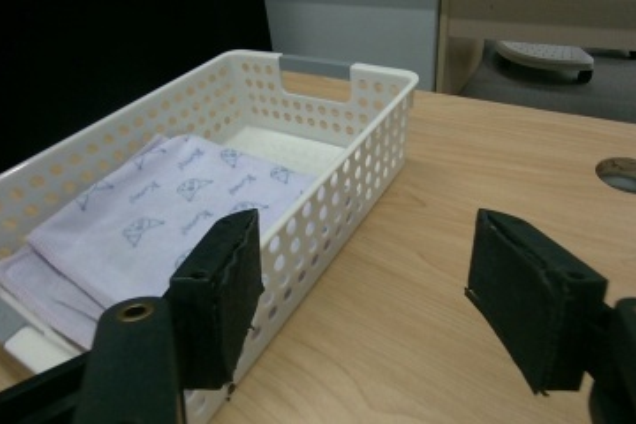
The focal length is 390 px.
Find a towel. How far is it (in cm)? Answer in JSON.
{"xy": [113, 242], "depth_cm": 27.2}
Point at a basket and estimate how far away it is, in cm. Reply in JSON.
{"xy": [333, 138], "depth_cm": 37.7}
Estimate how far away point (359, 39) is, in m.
1.41
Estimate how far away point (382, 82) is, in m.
0.32
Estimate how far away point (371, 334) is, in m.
0.23
